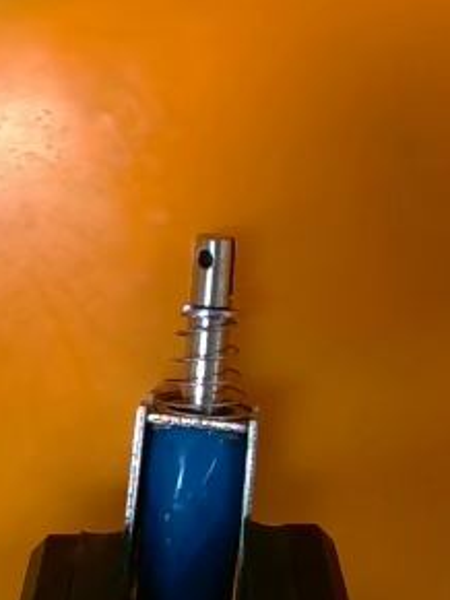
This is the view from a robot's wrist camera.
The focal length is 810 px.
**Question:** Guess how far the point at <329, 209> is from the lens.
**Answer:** About 4.5 inches.

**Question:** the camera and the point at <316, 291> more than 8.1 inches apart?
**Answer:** No.

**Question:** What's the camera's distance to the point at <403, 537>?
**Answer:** About 4.8 inches.

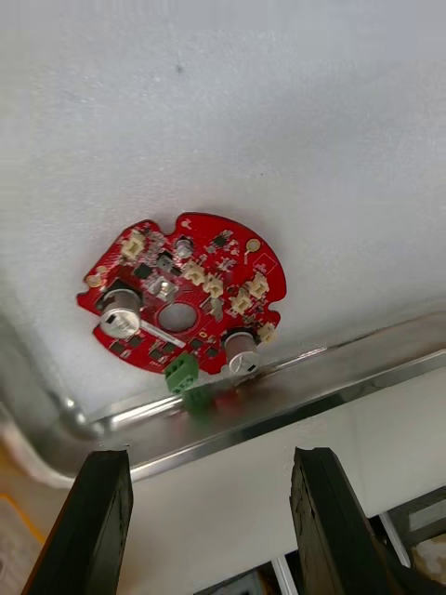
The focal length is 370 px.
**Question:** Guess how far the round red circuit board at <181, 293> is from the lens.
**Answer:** About 6.4 inches.

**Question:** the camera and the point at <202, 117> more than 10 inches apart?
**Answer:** No.

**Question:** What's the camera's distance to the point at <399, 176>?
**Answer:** About 6.9 inches.

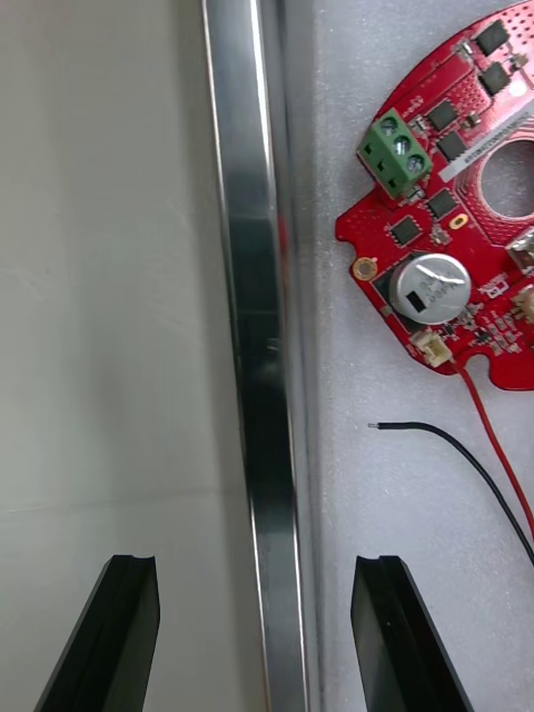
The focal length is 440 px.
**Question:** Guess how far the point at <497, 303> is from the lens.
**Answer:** About 4.3 inches.

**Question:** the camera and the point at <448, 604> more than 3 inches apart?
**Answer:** Yes.

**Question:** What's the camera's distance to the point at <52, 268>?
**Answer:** About 4.6 inches.

